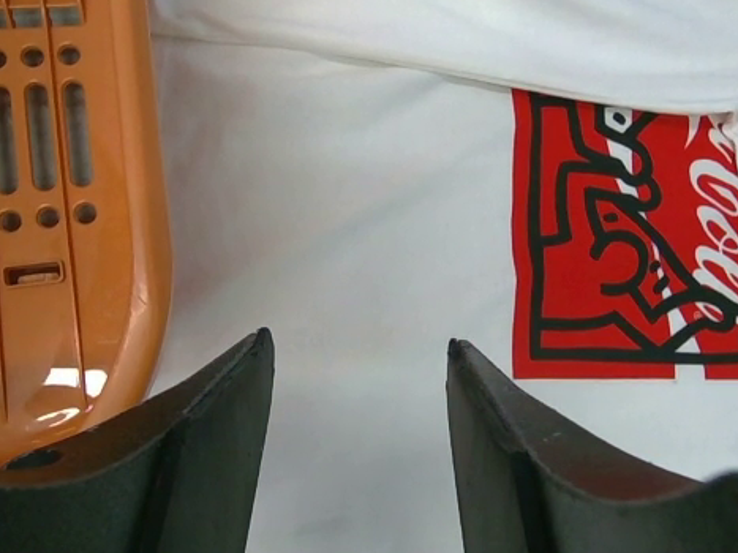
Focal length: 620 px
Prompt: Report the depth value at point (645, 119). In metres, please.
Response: 0.378 metres

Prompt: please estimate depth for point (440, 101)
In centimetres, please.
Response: 35.1 centimetres

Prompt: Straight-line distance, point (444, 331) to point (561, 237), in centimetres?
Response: 9.0 centimetres

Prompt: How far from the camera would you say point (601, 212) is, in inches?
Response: 14.3 inches

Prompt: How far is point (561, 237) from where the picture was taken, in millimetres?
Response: 355 millimetres

